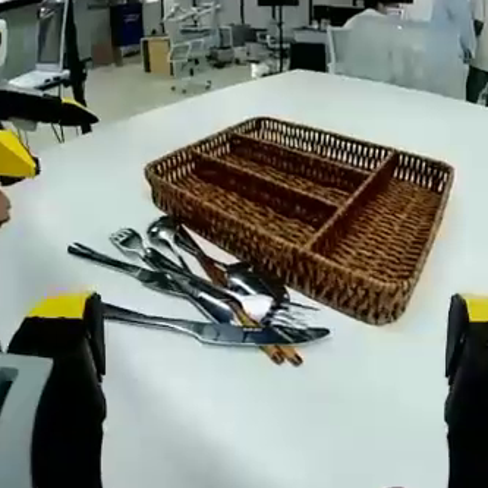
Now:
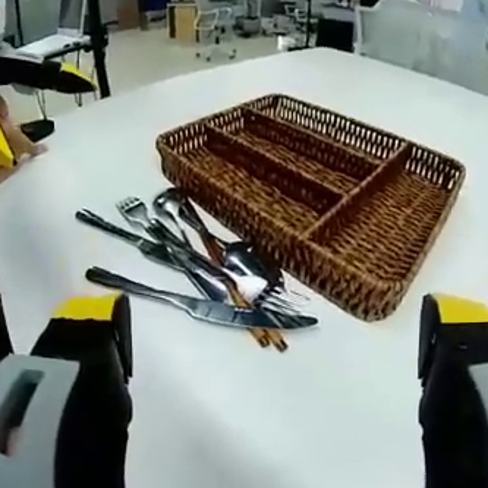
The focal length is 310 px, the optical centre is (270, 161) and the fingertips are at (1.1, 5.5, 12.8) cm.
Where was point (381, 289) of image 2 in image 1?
[389, 291]
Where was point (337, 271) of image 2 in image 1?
[343, 280]
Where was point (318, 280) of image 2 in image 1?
[324, 291]
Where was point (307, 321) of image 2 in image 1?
[318, 332]
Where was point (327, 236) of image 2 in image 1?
[327, 248]
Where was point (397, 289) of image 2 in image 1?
[405, 290]
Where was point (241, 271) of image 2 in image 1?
[244, 291]
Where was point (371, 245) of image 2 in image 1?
[371, 252]
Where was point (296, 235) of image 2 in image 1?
[297, 248]
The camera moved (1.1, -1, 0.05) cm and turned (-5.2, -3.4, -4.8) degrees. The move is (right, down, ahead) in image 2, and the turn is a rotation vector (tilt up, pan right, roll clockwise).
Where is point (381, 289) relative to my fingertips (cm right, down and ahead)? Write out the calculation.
In image 1: (389, 291)
Lens distortion: too large to triangulate
Depth by eye ~ 21.7 cm
Right of the camera ~ 8.7 cm
Down from the camera ~ 10.0 cm
From the fingertips = (right, down, depth) - fingertips = (8.7, 10.0, 21.7) - (1.1, 5.5, 12.8) = (7.6, 4.5, 8.9) cm
Between the fingers? no
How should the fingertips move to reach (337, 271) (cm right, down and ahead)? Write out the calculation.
In image 1: (343, 280)
Lens distortion: noticeable, but triangulation still works here
With the camera's turn undone = (343, 280) rotated by (5.2, 3.4, 4.8) degrees = (351, 257)
Disparity in x = 351 - 337 = 14 px
Pixels from centre = 351 - 270 = 81 px
Depth = (focal length * move right - pixels from centre * move ahead) / disparity = (310 * 1.1 - 81 * 0.05) / 14 = (341 - 4.05) / 14 = 336.95 / 14 = 24.1 cm
Right of the camera ~ 5.6 cm
Down from the camera ~ 9.1 cm
From the fingertips = (right, down, depth) - fingertips = (5.6, 9.1, 24.1) - (1.1, 5.5, 12.8) = (4.5, 3.6, 11.3) cm
Between the fingers? no
